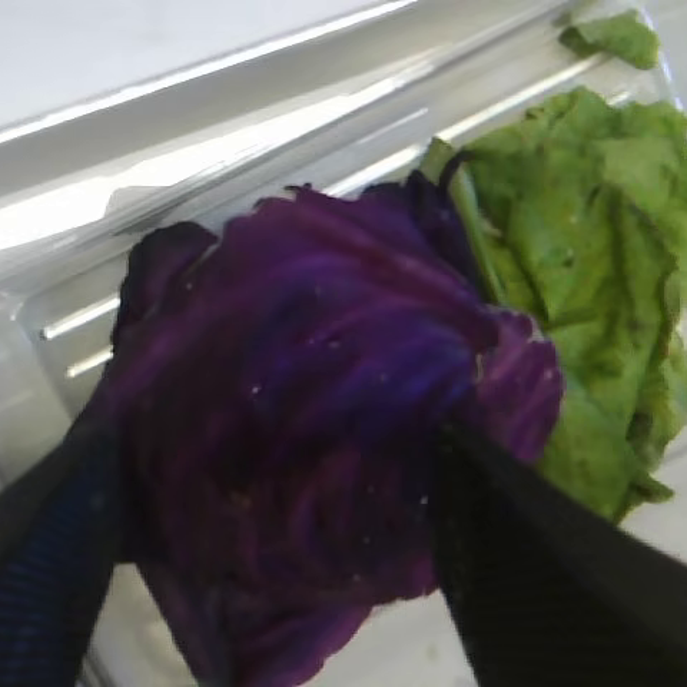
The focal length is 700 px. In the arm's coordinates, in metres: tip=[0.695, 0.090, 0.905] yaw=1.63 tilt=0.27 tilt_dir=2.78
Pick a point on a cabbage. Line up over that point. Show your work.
Cabbage: pixel (295, 357)
Spot straight below the gripper: (271, 459)
Gap right in the picture: about 0.005 m
Gap up in the picture: about 0.018 m
Picture right, in the arm's axes = (cos(yaw), sin(yaw)) = (cos(1.63), sin(1.63)) = (-0.059, 0.998)
Picture up, in the arm's axes = (-sin(yaw), cos(yaw)) = (-0.998, -0.059)
Move = gap right * picture right + gap up * picture up = 0.005 * (-0.059, 0.998) + 0.018 * (-0.998, -0.059) = (-0.018, 0.004) m
Target = tip + move = (0.695, 0.090) + (-0.018, 0.004) = (0.677, 0.094) m
Length of the move = sqrt((-0.018)^2 + 0.004^2) = 0.018 m
Lined up before the move (within 0.02 m)? 0.018 < 0.02, so yes
